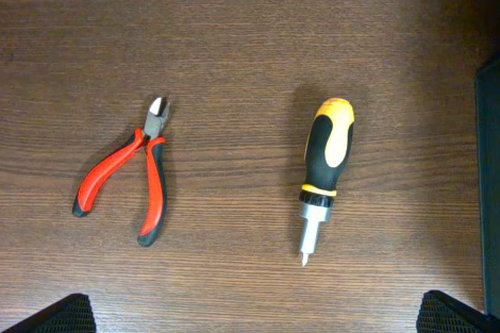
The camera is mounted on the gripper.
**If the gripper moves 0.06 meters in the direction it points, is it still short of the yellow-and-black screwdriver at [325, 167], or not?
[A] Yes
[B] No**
A

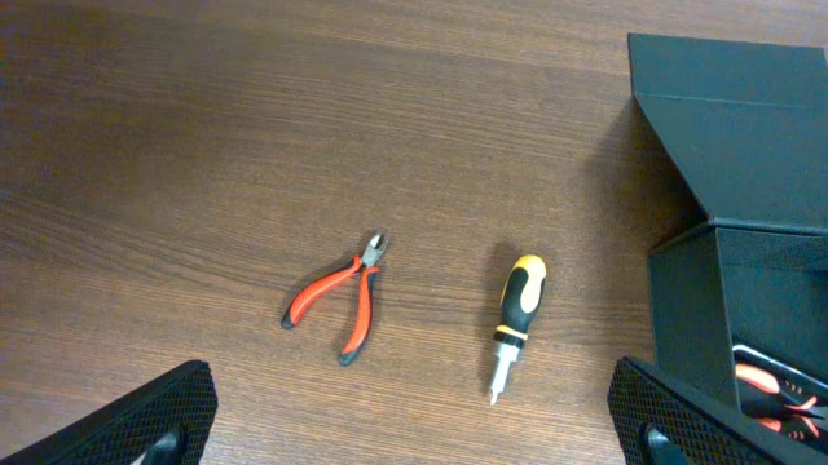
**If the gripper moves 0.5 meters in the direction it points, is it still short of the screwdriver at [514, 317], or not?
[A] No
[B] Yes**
A

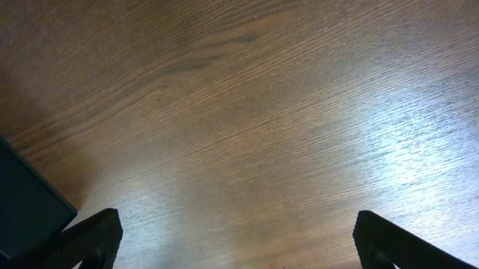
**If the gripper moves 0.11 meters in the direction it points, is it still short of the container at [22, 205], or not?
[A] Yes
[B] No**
A

